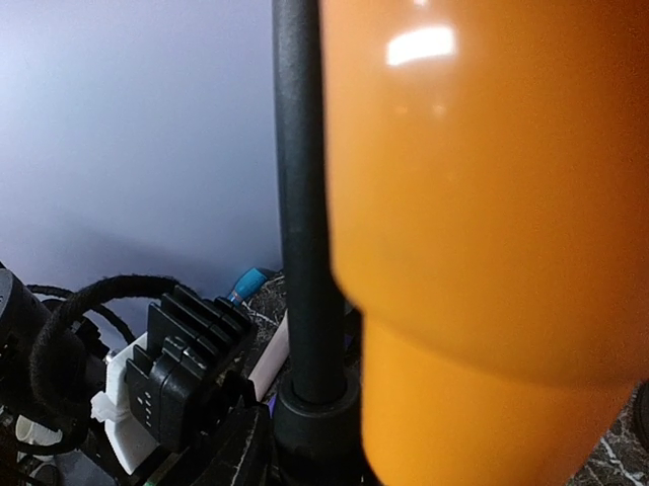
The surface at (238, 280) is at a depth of 69.0 cm.
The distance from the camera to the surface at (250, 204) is 65.5 cm.
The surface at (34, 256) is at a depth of 45.7 cm.
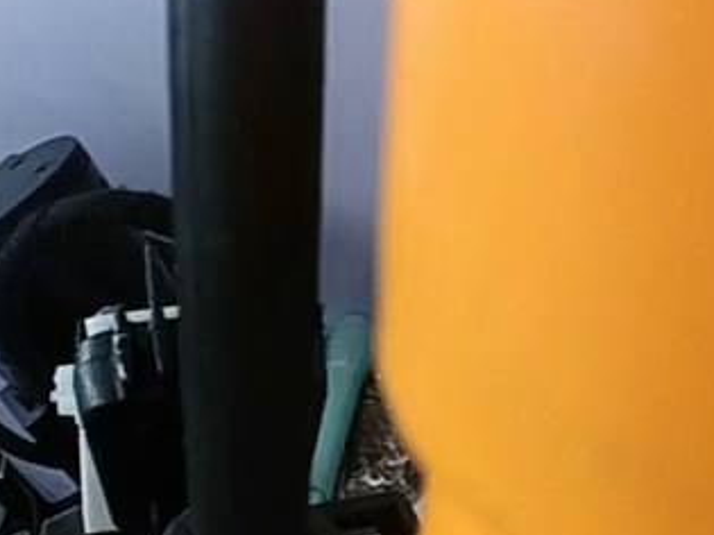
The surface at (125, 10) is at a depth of 58.5 cm.
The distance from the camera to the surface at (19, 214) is 18.0 cm.
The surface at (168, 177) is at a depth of 65.1 cm.
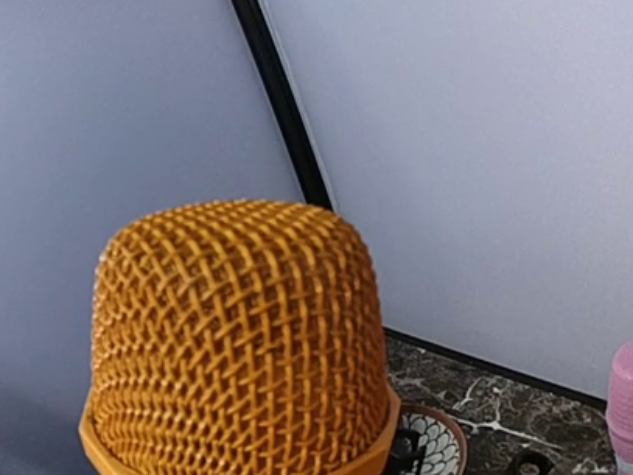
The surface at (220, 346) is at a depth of 6.1 cm.
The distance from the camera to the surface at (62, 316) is 68.4 cm.
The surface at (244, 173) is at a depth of 84.5 cm.
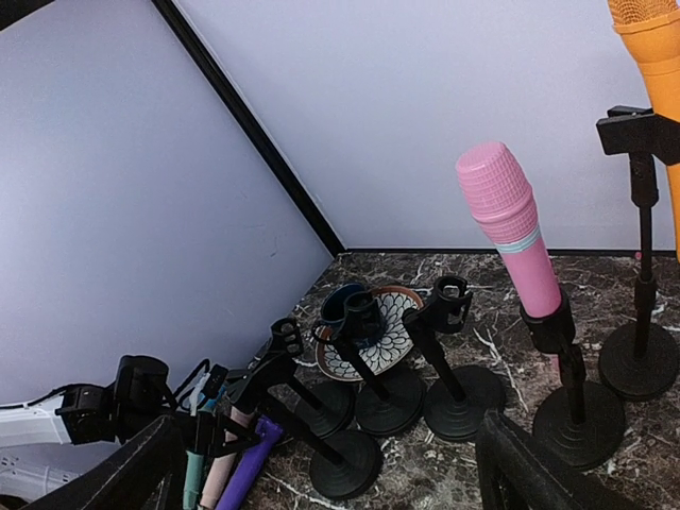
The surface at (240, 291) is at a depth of 82.9 cm.
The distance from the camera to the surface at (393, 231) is 81.5 cm.
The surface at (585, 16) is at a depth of 28.8 cm.
